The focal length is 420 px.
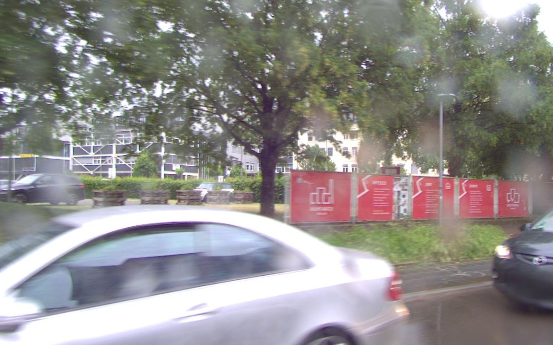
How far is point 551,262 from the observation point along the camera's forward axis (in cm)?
531

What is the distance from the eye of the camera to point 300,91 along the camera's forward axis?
11310 mm

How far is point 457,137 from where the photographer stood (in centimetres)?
1806

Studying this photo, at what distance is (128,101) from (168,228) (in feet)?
42.7

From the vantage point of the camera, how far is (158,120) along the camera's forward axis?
1732 cm

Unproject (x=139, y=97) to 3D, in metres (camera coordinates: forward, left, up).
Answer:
(14.83, 4.89, 2.58)

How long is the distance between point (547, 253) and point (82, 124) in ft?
57.3

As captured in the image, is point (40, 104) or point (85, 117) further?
point (85, 117)

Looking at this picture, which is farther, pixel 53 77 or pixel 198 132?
pixel 198 132

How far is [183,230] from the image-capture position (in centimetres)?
265

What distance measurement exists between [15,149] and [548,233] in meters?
17.8

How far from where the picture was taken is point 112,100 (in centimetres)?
1692

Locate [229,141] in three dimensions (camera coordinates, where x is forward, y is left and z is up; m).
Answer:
(16.21, 1.85, 1.15)

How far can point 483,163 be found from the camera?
25.6 metres

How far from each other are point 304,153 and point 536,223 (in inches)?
479

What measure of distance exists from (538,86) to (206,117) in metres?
12.9

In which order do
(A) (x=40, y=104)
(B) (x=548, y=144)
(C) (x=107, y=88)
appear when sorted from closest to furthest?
(A) (x=40, y=104) → (C) (x=107, y=88) → (B) (x=548, y=144)

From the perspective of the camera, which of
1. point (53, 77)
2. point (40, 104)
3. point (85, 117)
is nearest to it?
point (53, 77)

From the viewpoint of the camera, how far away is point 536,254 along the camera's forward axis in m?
5.43

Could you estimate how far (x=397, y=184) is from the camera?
14403 mm

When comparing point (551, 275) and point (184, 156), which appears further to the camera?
point (184, 156)

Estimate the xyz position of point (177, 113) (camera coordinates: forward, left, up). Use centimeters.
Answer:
(1782, 425, 242)

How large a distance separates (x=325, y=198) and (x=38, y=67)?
8545 millimetres
